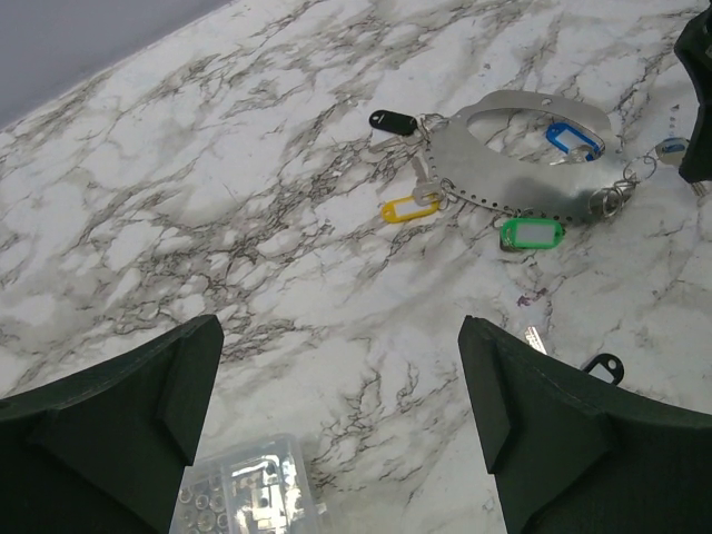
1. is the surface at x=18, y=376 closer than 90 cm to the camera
yes
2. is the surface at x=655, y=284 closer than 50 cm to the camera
yes
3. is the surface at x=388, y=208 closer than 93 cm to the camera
yes
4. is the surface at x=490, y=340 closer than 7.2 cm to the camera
no
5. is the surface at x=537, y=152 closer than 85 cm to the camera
yes
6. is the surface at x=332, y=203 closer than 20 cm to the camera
no
